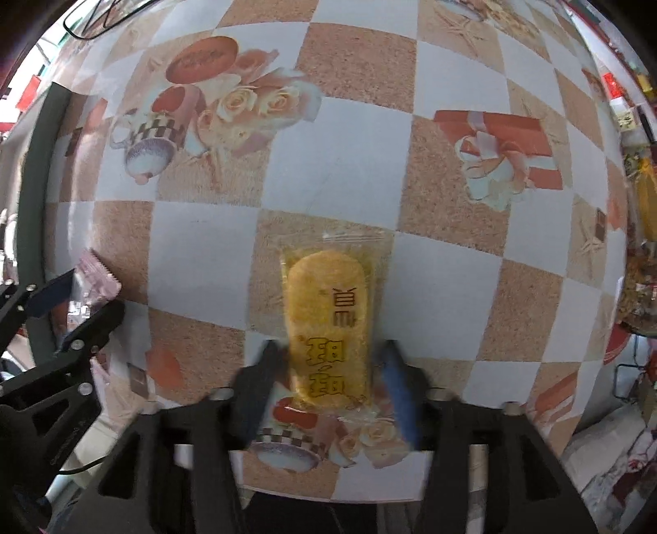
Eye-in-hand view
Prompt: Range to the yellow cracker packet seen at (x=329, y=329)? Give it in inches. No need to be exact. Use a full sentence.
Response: The camera sees the yellow cracker packet seen at (x=329, y=329) at a depth of 4 inches.

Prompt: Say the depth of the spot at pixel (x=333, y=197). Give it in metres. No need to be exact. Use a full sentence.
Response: Relative to the camera, the spot at pixel (x=333, y=197) sits at a depth of 0.12 metres.

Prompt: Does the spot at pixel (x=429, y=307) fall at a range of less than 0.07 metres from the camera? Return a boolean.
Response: False

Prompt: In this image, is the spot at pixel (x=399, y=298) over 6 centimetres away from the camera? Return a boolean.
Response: True

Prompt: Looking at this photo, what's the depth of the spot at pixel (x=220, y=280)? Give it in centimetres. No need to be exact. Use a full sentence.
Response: Along the camera's viewing axis, the spot at pixel (x=220, y=280) is 12 centimetres out.

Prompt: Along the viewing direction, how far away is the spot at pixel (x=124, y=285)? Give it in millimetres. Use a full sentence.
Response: The spot at pixel (x=124, y=285) appears at a camera distance of 122 millimetres.

